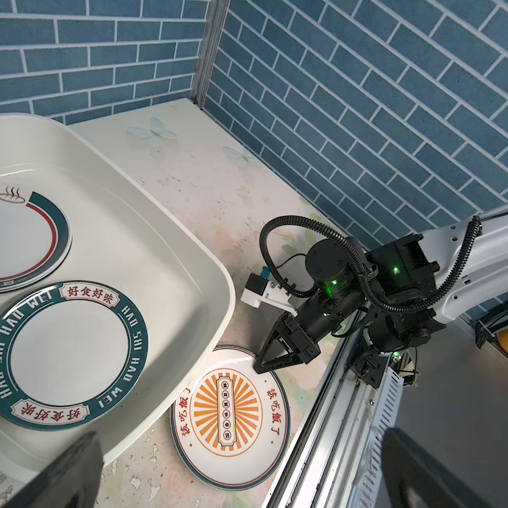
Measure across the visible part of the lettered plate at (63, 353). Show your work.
Real size ~ 17.4 cm
Edges: (27, 296), (100, 415)
Size in pixels = sqrt((100 - 27)**2 + (415 - 296)**2) = 140 px
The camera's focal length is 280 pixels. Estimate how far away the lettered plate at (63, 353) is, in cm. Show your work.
Depth = focal length * real size / size in pixels = 280 * 17.4 / 140 = 34.8 cm
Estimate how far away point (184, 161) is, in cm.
69.3
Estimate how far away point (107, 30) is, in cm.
56.1
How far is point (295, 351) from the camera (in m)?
0.418
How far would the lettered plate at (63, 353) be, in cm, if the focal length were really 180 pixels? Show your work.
Depth = focal length * real size / size in pixels = 180 * 17.4 / 140 = 22.4 cm
